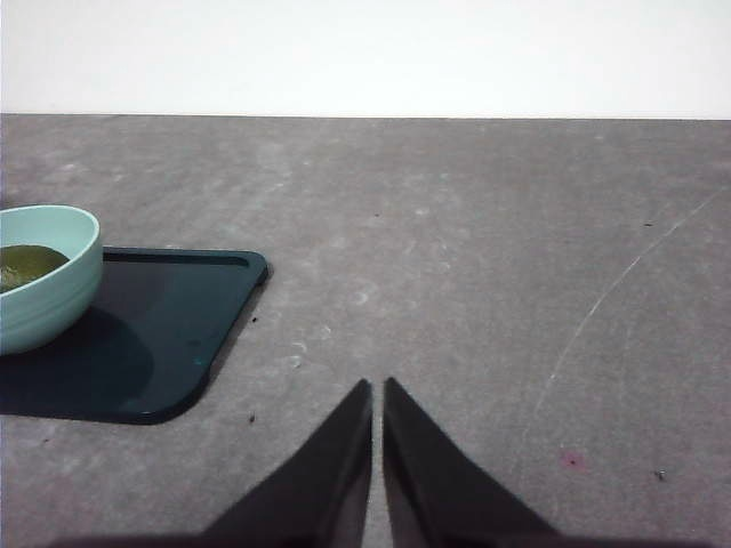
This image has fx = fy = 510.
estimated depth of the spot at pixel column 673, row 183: 48.8 cm
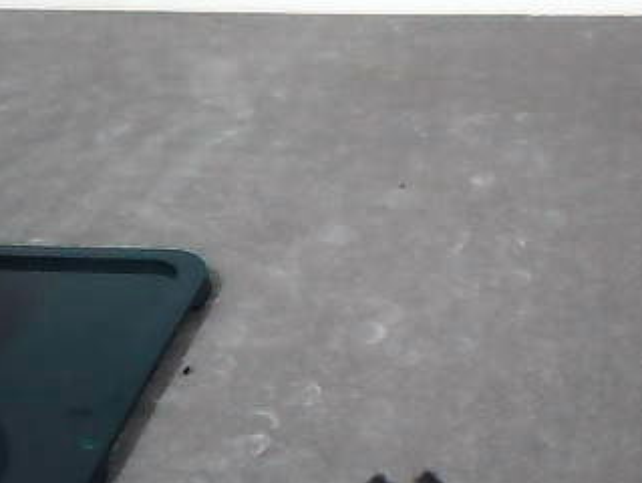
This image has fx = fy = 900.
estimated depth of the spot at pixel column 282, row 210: 44.6 cm
